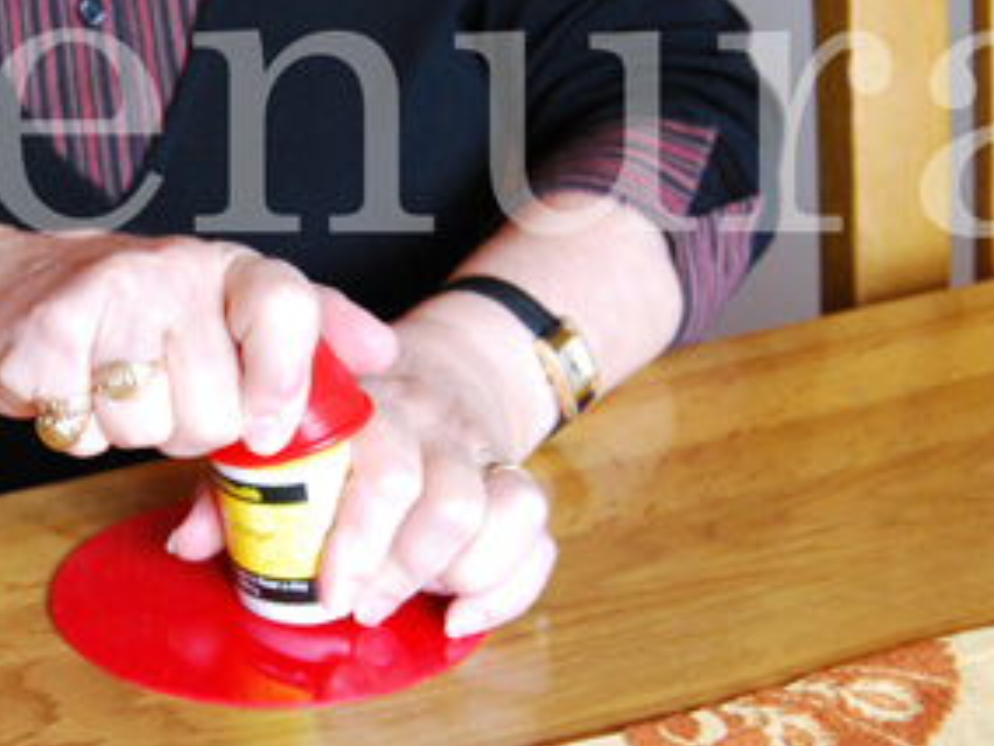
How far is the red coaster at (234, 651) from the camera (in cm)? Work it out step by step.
Edges: (70, 553), (430, 679)
Actual span ~ 12.0 cm
Span in pixels = sqrt((430 - 70)**2 + (679 - 553)**2) = 381 px
Focal length ~ 2650 px
Depth = focal length * actual span / span in pixels = 2650 * 12.0 / 381 = 83.5 cm
